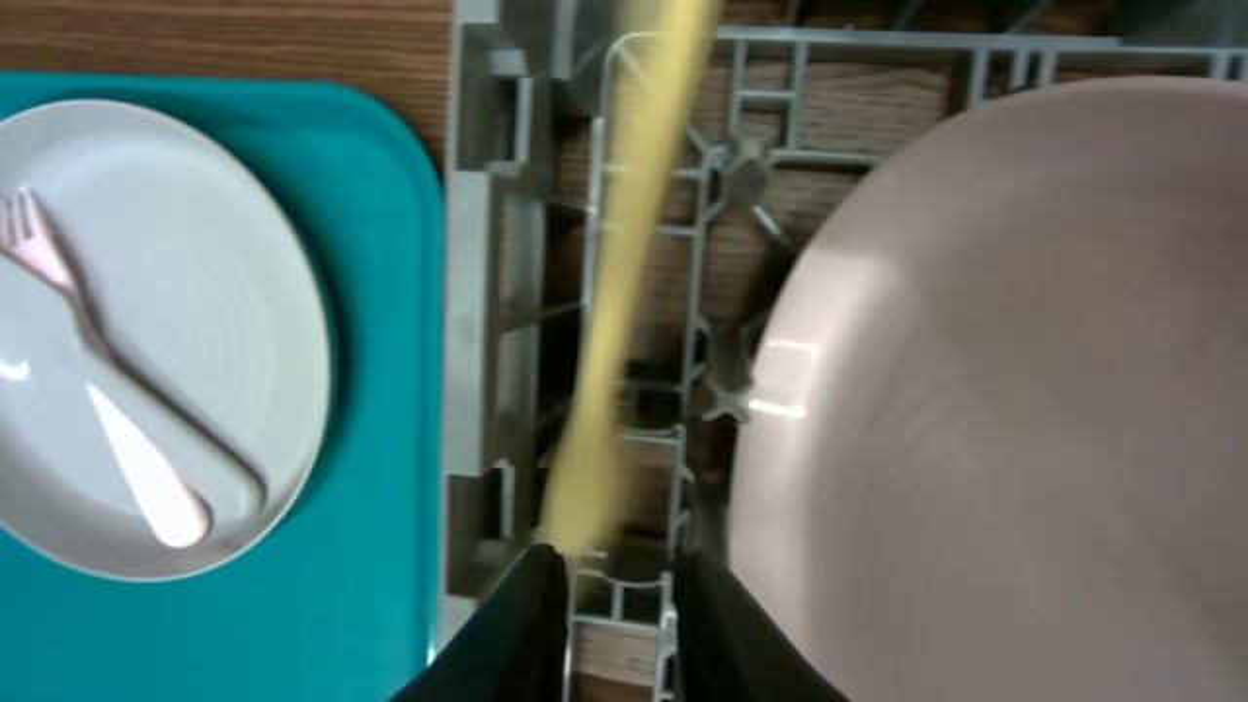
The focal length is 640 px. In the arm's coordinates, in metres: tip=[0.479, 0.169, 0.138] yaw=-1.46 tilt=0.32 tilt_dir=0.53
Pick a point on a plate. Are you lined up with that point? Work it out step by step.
Plate: pixel (180, 236)
Going straight down, the gripper lands at: (668, 398)
Gap right in the picture ≈ -0.196 m
Gap up in the picture ≈ 0.055 m
Picture right, in the arm's axes = (cos(yaw), sin(yaw)) = (cos(-1.46), sin(-1.46)) = (0.111, -0.994)
Picture up, in the arm's axes = (-sin(yaw), cos(yaw)) = (0.994, 0.111)
Move = gap right * picture right + gap up * picture up = -0.196 * (0.111, -0.994) + 0.055 * (0.994, 0.111) = (0.033, 0.201) m
Goal = tip + move = (0.479, 0.169) + (0.033, 0.201) = (0.512, 0.370) m
Length of the move = sqrt(0.033^2 + 0.201^2) = 0.204 m
Lined up (within 0.02 m)? 0.204 >= 0.02, so no
